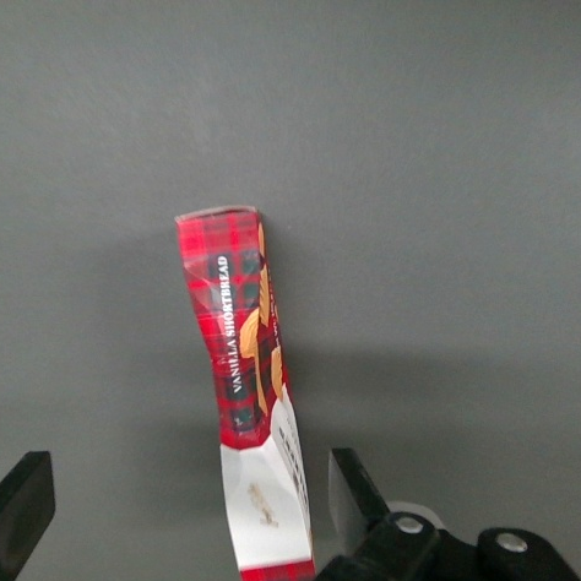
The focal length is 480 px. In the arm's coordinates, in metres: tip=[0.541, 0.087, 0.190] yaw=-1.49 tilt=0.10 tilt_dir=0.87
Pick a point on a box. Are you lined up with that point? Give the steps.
Box: pixel (244, 357)
Going straight down, the gripper lands at: (211, 380)
Gap right in the image: about 0.018 m
Gap up in the image: about 0.013 m
Image right, in the arm's axes = (cos(yaw), sin(yaw)) = (cos(-1.49), sin(-1.49)) = (0.081, -0.997)
Image up, in the arm's axes = (-sin(yaw), cos(yaw)) = (0.997, 0.081)
Move = gap right * image right + gap up * image up = 0.018 * (0.081, -0.997) + 0.013 * (0.997, 0.081) = (0.014, -0.017) m
Target = tip + move = (0.541, 0.087) + (0.014, -0.017) = (0.555, 0.070) m
Length of the move = sqrt(0.014^2 + (-0.017)^2) = 0.022 m
Lined up (within 0.02 m)? 0.022 >= 0.02, so no
